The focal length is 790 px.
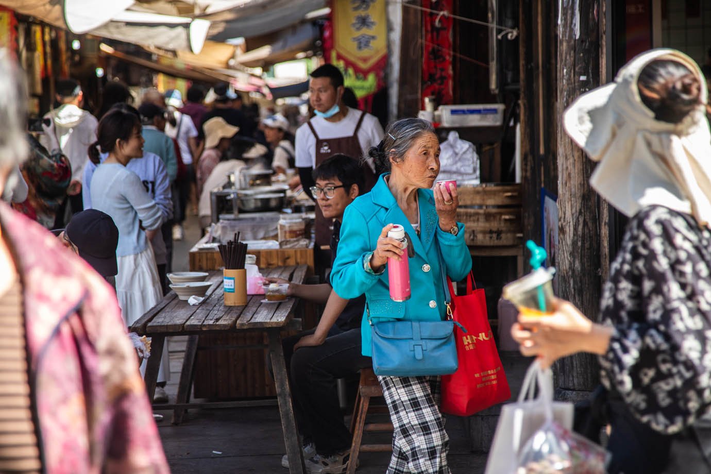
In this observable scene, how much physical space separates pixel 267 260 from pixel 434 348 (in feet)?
8.56

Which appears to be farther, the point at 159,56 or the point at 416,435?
the point at 159,56

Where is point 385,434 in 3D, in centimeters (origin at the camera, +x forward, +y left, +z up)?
(504, -19, -125)

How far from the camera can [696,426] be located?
204 cm

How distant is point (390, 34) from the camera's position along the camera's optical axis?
11.0m

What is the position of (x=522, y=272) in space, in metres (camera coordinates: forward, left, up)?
(6.32, -1.33, -0.28)

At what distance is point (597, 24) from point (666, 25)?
6.16ft

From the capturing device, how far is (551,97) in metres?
5.83

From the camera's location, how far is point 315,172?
16.2 ft

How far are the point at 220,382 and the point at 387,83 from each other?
686cm

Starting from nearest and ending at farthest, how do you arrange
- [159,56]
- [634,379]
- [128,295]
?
[634,379]
[128,295]
[159,56]

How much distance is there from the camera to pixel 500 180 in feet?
26.7

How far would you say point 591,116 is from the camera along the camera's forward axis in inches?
83.7

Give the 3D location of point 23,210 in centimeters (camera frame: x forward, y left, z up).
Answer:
(552, 230, 18)

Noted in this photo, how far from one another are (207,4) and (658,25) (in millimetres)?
5793

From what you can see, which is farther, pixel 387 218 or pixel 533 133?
pixel 533 133

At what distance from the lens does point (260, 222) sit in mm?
6535

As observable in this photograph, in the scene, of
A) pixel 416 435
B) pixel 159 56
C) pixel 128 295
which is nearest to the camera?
pixel 416 435

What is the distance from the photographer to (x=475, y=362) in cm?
341

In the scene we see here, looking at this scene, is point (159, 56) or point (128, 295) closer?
point (128, 295)

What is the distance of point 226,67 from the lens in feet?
56.4

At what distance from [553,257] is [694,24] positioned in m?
1.94

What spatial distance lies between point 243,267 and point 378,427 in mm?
1150
